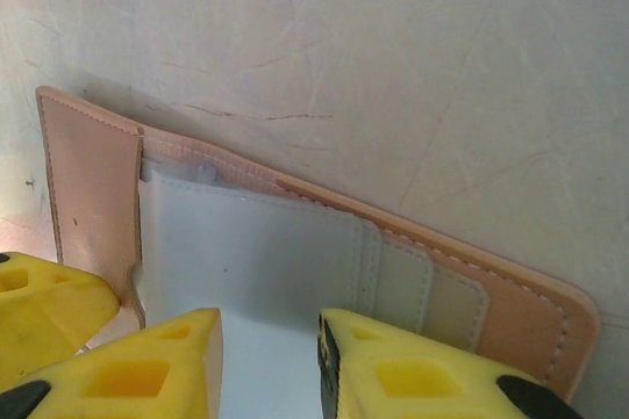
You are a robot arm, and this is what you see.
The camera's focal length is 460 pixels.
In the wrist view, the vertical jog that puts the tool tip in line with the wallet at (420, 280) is 0.7 inches up.
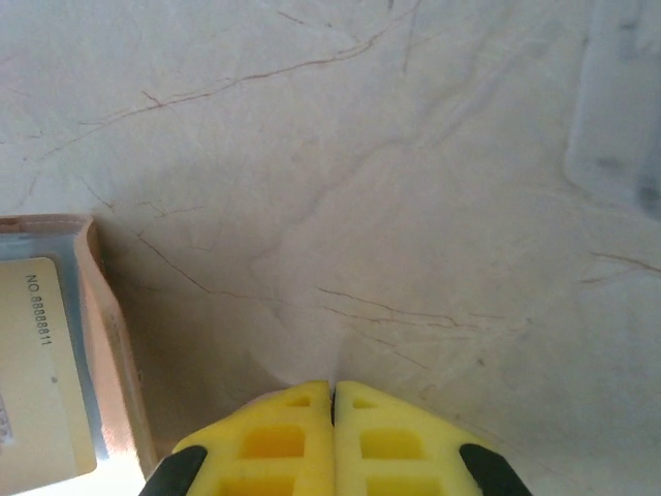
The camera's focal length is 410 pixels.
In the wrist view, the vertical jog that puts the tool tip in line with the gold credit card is 1.8 inches down.
